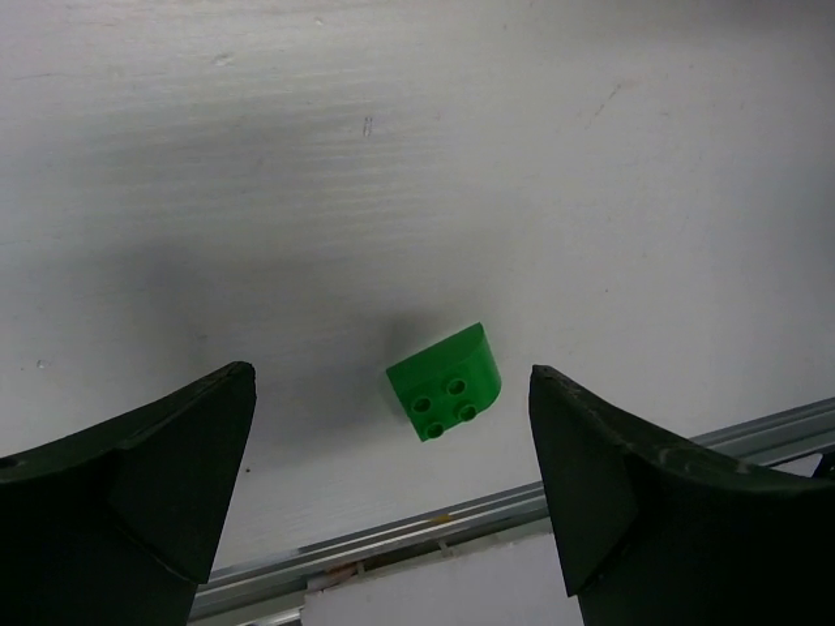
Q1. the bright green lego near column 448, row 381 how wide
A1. 4.7 cm

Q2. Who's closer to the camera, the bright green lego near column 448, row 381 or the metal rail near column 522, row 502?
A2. the bright green lego

